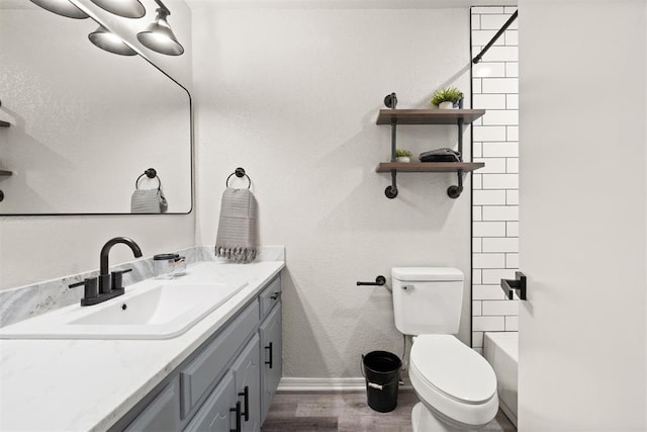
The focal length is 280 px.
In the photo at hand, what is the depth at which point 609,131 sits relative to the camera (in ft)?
1.72

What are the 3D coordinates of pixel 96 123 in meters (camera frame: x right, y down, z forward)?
(-0.95, -0.38, 1.19)

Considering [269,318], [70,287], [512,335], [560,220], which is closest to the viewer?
[560,220]

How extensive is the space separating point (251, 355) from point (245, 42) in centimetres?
187

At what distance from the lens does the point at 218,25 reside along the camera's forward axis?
1886 mm

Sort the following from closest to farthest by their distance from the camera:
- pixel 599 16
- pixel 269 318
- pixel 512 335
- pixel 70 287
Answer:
pixel 599 16 → pixel 70 287 → pixel 269 318 → pixel 512 335

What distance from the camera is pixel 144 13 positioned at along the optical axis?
1229mm

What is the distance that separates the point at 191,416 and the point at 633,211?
108 cm

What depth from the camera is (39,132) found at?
3.17 ft

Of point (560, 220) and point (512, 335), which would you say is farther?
point (512, 335)

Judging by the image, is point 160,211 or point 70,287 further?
point 160,211

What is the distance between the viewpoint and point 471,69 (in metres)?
1.84

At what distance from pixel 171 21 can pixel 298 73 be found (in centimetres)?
80

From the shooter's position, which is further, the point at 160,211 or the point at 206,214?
the point at 206,214

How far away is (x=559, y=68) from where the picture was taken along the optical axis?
0.66m

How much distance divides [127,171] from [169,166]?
299 millimetres

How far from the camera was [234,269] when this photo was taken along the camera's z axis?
1.65 metres

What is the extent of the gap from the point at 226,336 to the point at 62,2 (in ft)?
4.44

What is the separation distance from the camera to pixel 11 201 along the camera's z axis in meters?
0.89

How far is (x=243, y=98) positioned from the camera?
189 cm

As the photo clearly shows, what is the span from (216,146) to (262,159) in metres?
0.32

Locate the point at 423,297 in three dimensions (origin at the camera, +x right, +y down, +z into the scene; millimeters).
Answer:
(586, 482, 1678)

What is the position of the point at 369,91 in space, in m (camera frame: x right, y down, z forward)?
(0.30, -0.81, 1.86)
